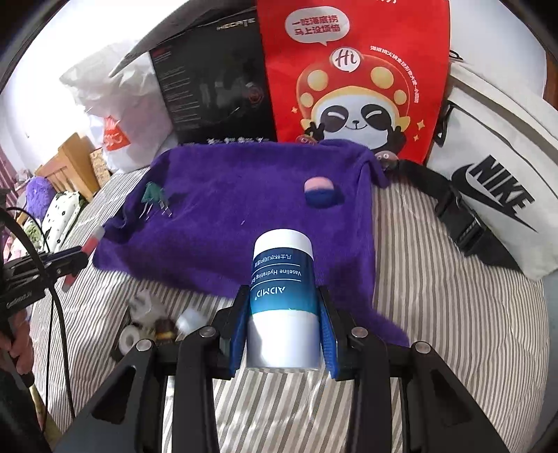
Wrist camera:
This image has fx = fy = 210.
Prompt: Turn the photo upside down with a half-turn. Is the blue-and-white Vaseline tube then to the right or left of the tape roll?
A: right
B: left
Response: B: left

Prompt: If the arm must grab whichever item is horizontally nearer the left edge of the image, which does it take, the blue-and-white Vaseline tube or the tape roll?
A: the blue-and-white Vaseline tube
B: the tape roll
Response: B: the tape roll

